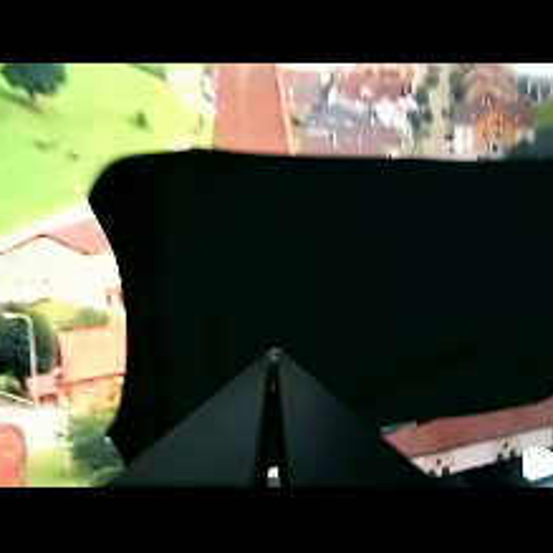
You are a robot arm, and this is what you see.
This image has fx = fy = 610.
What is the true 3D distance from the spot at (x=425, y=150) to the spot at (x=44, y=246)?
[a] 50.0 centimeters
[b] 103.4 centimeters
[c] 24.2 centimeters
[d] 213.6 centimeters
c

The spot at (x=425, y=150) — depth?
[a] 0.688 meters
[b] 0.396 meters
b

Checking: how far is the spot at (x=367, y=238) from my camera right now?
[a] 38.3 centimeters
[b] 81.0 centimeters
a

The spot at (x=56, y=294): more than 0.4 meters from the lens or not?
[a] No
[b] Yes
a

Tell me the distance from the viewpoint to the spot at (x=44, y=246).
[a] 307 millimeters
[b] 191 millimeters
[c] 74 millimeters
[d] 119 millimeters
a

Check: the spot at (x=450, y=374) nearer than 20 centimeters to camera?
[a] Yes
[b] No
b

